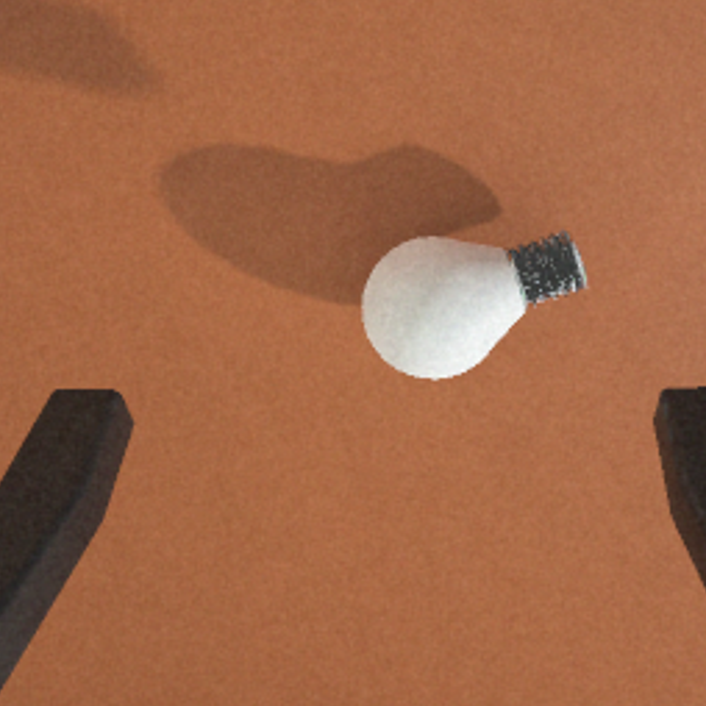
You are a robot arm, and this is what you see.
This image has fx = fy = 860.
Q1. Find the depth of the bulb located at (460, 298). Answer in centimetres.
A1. 13.8

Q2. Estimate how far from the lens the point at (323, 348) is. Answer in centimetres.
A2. 16.8

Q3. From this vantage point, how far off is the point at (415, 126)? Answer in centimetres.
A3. 14.6

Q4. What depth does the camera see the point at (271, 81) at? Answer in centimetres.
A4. 14.1

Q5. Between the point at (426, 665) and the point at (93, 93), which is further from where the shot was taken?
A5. point at (426, 665)

